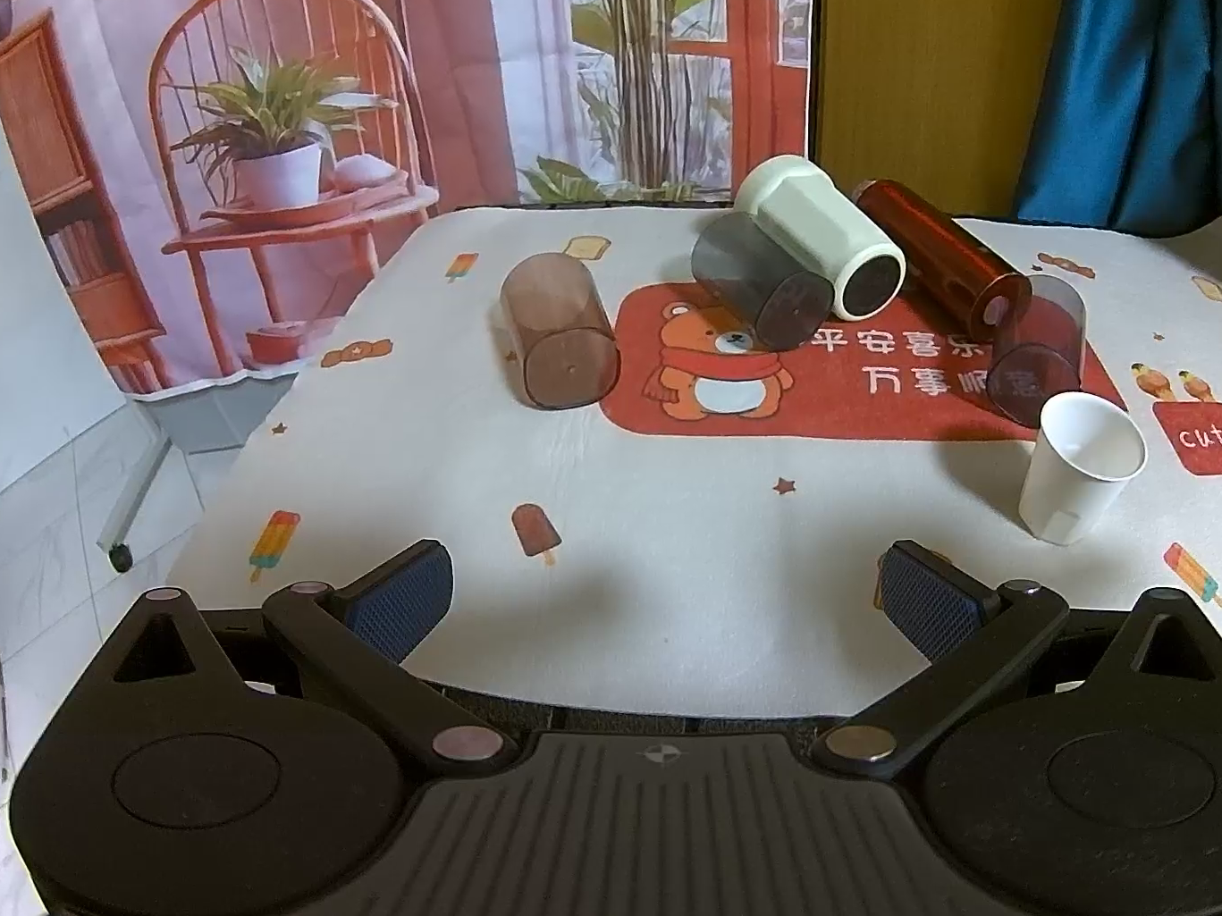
> In the picture, would the brown translucent cup @ (552, 309) be moved right or left to get to the small white paper cup @ (1059, 499)?
right
> I need to know whether the brown translucent cup @ (552, 309) is too wide for fingers that open to 0.1 meters. Is it?
no
> The brown translucent cup @ (552, 309) won't move. To reach it, does the small white paper cup @ (1059, 499) go up or down in the image?
up
